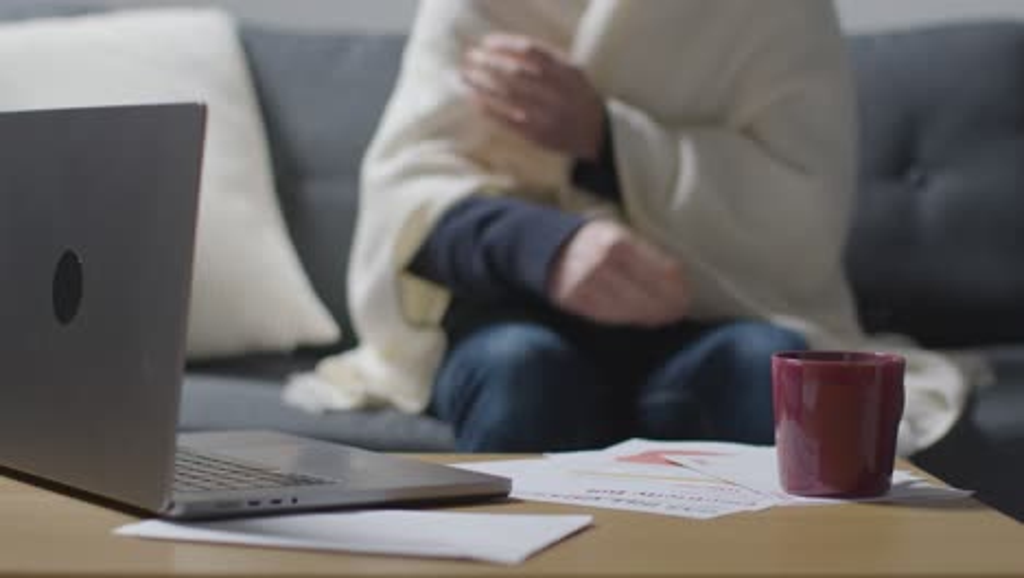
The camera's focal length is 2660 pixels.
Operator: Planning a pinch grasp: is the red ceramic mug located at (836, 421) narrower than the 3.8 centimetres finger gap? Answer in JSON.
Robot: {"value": false}
